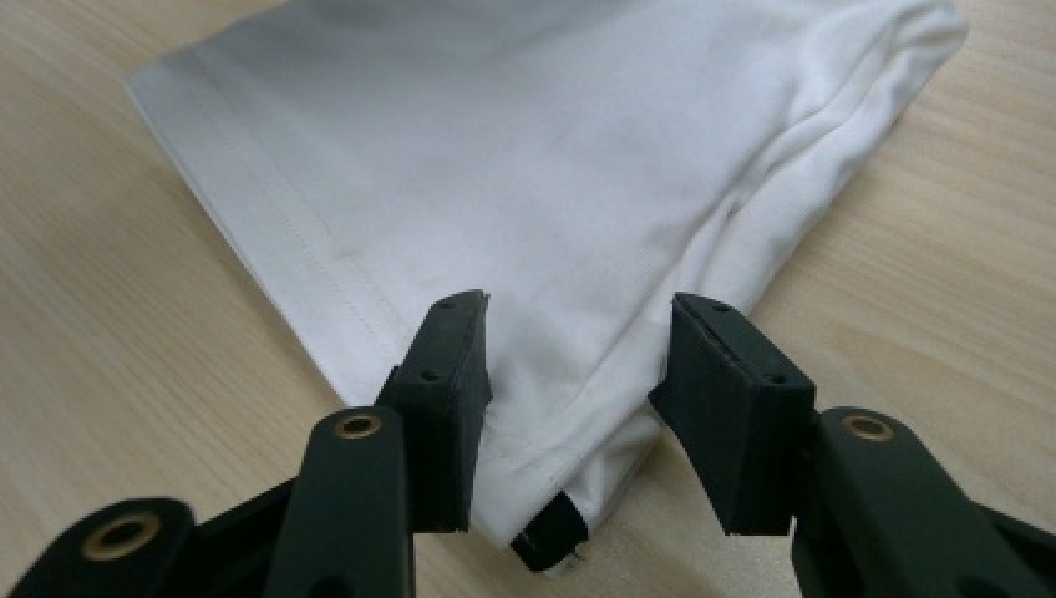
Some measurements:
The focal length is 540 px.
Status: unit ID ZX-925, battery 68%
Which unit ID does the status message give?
ZX-925
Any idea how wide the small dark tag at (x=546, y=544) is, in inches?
0.5
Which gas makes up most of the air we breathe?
Nitrogen
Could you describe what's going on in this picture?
A folded piece of white fabric lies on a pale wood-grain surface, with stitching along one edge and a small black patch at its nearest corner. Two dark gripper fingers reach in from the bottom of the view, open on either side of that corner.
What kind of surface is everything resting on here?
A light surface with wood grain
